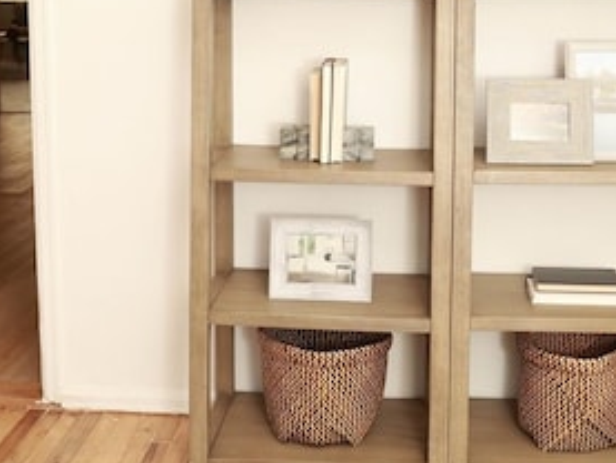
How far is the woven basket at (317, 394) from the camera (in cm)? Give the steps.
Endpoints: (261, 385), (386, 385)
Real size ≈ 29.8 cm
Size in pixels = 386 − 261 = 125 px
Focal length ≈ 1010 px
Depth = focal length × real size ÷ size in pixels = 1010 × 29.8 ÷ 125 = 240.8 cm
